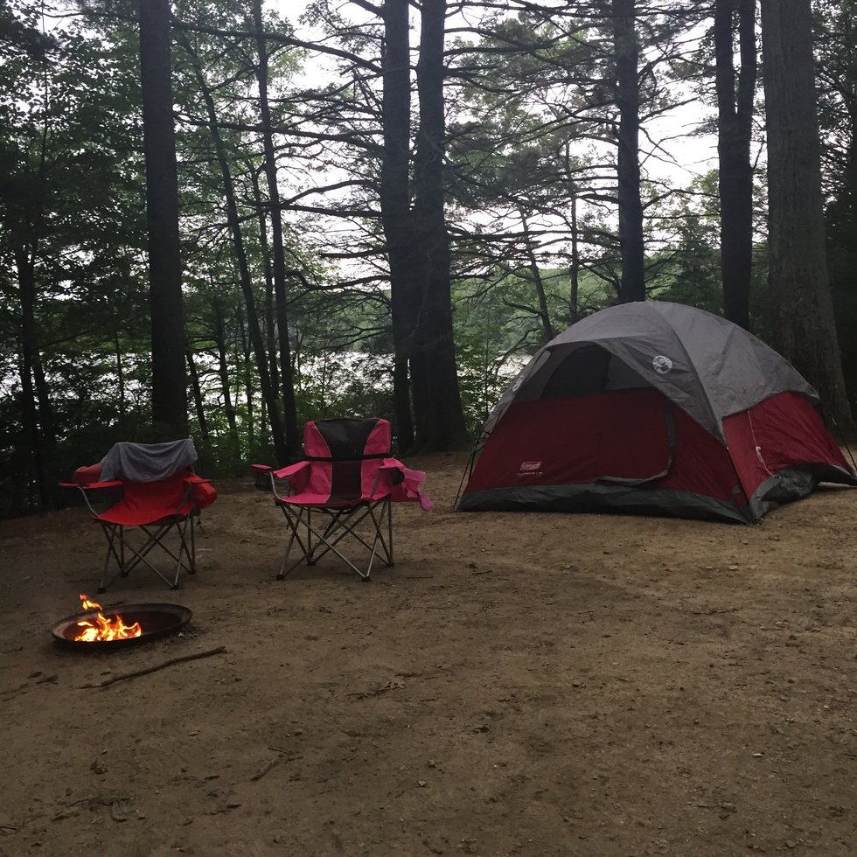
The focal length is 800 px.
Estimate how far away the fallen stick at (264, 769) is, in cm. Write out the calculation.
Edge pixels: (251, 782), (280, 756)
True span ≈ 11.1 cm
Apparent span = √((280 − 251)² + (782 − 756)²) = 39 px
Distance = focal length × true span ÷ apparent span = 800 × 11.1 ÷ 39 = 227.7 cm
